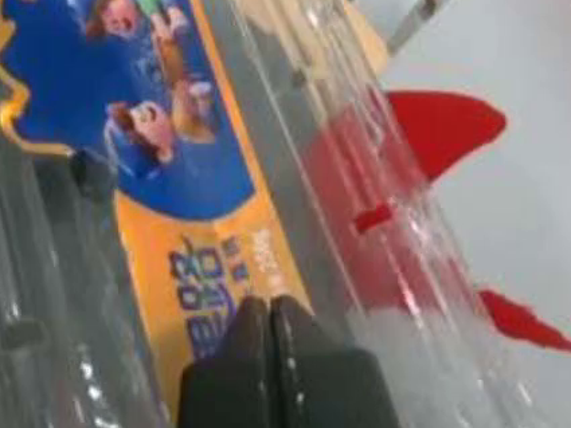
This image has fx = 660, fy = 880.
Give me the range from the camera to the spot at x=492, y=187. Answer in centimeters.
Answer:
26.6cm
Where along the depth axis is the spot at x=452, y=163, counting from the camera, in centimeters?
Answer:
27.9cm
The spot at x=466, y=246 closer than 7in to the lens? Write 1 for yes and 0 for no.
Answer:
0
